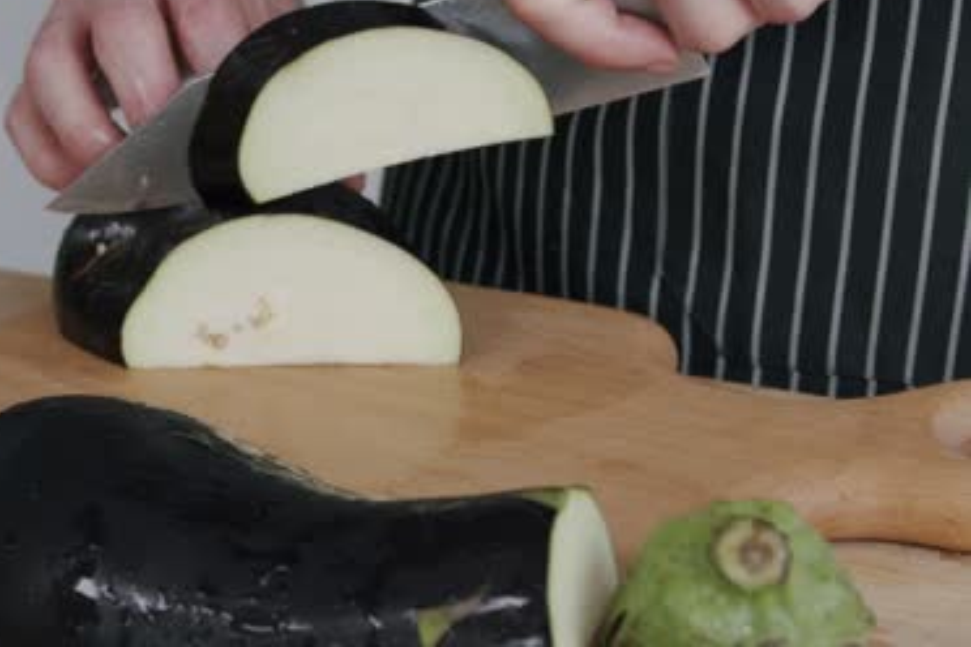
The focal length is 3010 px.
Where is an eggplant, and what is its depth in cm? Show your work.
Pixel: (254, 290)
Opposite edges: (56, 280), (452, 301)
Span in the image = sqrt((452 - 56)^2 + (301 - 280)^2) = 397 px
True span ≈ 10.5 cm
Depth = focal length * true span / span in the image = 3010 * 10.5 / 397 = 79.6 cm
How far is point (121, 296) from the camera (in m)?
0.800
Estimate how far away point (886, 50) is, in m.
0.831
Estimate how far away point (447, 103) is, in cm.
79.2
